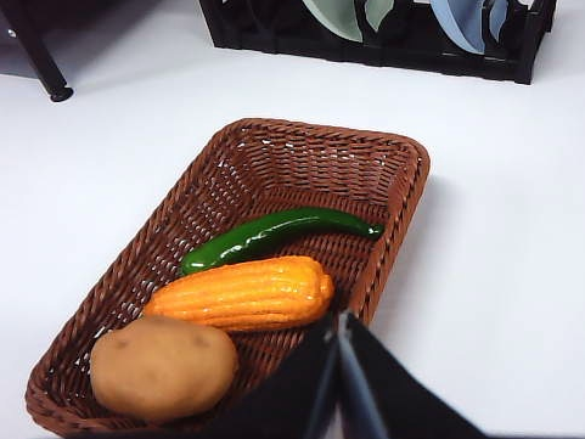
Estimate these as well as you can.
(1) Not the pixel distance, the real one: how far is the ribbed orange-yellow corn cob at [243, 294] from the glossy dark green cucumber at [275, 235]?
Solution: The vector from the ribbed orange-yellow corn cob at [243, 294] to the glossy dark green cucumber at [275, 235] has a length of 2.9 inches.
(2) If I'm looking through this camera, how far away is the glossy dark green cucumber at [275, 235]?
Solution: From where the picture was taken, the glossy dark green cucumber at [275, 235] is about 16.9 inches away.
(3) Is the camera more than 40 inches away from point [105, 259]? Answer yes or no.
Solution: no
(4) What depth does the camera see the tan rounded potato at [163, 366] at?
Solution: Relative to the camera, the tan rounded potato at [163, 366] sits at a depth of 13.0 inches.
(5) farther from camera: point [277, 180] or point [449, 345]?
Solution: Of the pair point [277, 180] and point [449, 345], the one farther out is point [277, 180].
